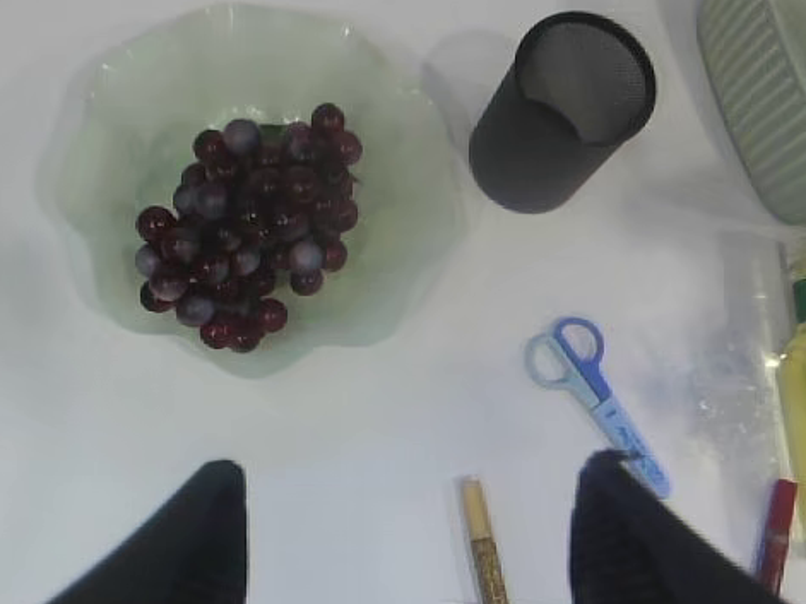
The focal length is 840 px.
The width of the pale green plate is 23.2 cm.
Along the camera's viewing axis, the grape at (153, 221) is 42.1 cm out.
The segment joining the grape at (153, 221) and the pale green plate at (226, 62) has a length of 13.6 cm.
